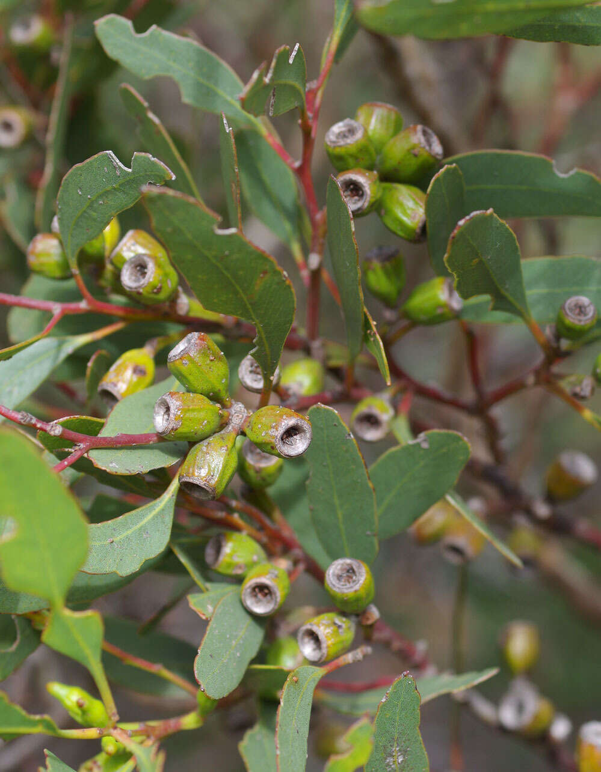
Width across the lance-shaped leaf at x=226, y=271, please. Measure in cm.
about 1.0cm
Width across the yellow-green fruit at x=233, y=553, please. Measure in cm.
about 0.7cm
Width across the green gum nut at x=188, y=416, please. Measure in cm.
about 0.7cm
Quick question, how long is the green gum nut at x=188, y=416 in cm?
about 1.1cm
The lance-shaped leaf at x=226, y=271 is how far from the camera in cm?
about 14.3cm
